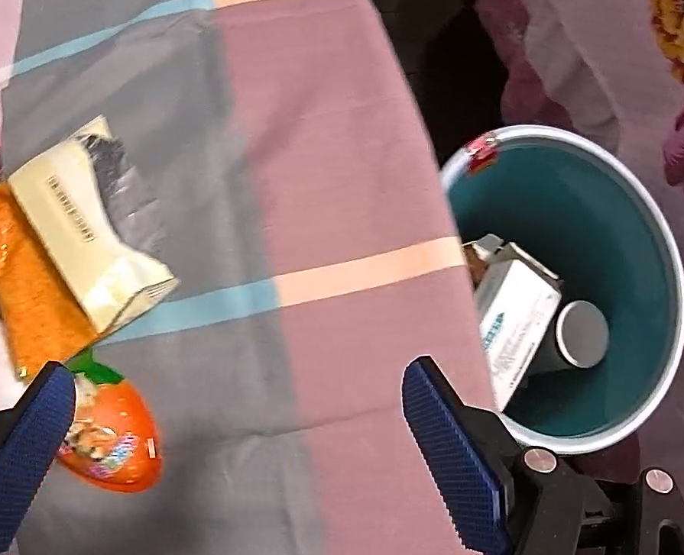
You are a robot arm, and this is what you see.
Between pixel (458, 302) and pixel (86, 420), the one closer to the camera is pixel (86, 420).
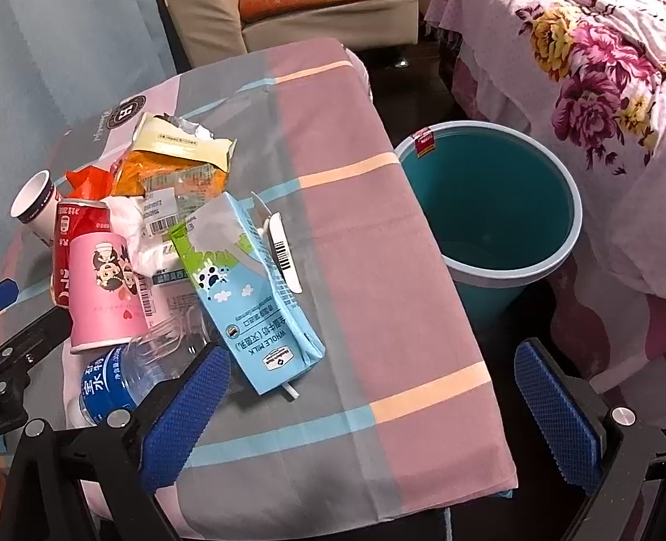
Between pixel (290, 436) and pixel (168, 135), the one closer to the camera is pixel (290, 436).
